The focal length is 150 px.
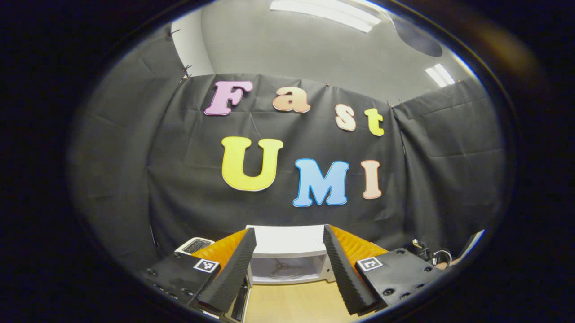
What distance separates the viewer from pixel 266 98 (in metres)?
0.889

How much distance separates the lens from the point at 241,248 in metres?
0.100

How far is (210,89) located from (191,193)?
32.05 inches

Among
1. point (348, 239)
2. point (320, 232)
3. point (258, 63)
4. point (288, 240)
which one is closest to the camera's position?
point (348, 239)

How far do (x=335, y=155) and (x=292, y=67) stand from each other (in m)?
1.938

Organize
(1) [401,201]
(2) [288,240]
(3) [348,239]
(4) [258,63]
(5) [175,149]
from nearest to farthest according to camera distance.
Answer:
(3) [348,239]
(2) [288,240]
(5) [175,149]
(1) [401,201]
(4) [258,63]

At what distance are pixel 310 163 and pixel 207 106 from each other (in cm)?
80.0

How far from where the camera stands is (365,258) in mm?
72

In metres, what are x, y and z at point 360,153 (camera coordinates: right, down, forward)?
(0.517, -0.093, 0.933)

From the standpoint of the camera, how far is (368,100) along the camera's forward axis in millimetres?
1079

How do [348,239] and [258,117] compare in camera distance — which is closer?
[348,239]

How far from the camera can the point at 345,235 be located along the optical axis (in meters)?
0.119

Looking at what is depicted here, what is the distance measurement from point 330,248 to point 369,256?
0.043 m

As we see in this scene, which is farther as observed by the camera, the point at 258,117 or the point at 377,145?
the point at 377,145

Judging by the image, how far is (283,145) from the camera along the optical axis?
2.766 feet

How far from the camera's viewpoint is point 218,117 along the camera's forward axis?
785 millimetres

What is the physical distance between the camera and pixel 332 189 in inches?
33.14

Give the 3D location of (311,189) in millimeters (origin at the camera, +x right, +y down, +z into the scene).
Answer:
(141, 165, 819)

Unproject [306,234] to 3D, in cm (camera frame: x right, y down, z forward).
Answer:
(8.0, 34.5, 55.4)

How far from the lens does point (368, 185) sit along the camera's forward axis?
88.3cm

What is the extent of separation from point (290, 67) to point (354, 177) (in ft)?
6.930

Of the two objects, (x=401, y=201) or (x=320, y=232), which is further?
(x=401, y=201)

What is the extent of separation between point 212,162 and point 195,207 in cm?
31.0
